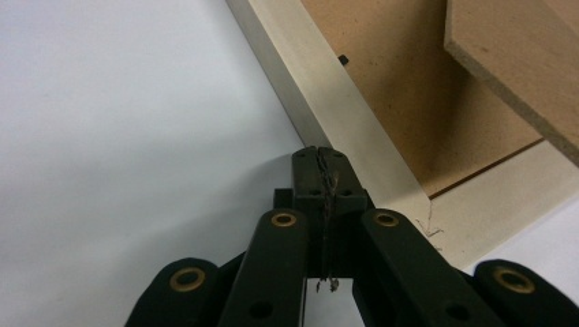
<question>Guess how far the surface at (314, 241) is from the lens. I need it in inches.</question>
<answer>About 3.2in</answer>
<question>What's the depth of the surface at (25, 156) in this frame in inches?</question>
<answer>About 4.8in</answer>
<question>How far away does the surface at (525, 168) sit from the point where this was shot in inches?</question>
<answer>About 6.0in</answer>
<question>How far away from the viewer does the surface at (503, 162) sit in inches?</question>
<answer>About 6.0in</answer>
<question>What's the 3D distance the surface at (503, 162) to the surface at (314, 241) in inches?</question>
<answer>About 5.0in</answer>
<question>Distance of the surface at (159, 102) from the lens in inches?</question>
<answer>About 5.7in</answer>
